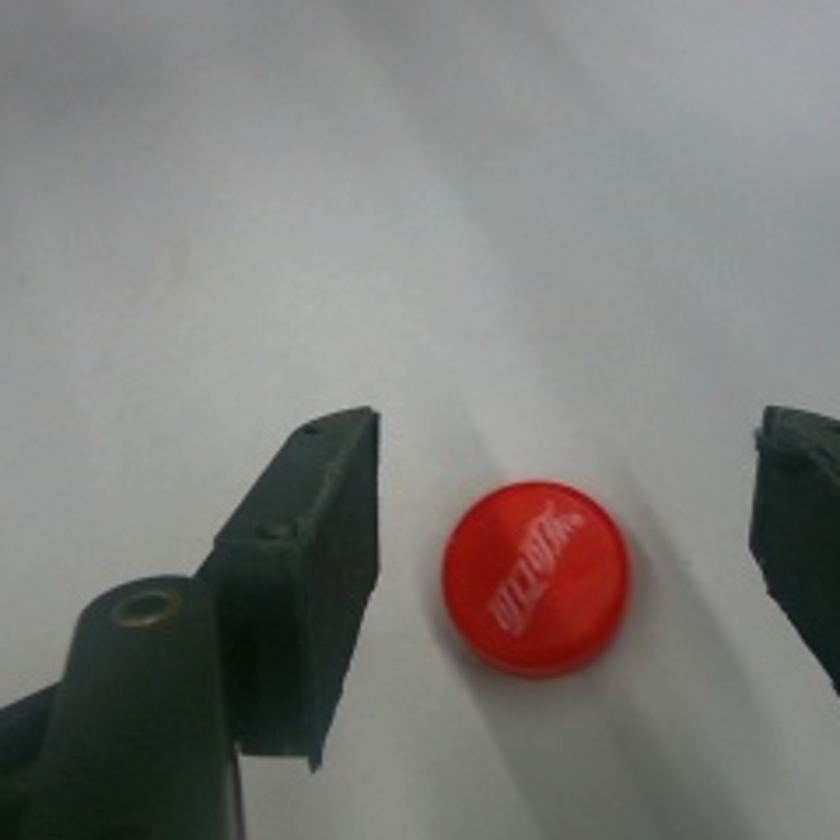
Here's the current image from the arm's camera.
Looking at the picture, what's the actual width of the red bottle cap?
2.8 centimeters.
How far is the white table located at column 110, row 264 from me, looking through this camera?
15.7 centimeters.
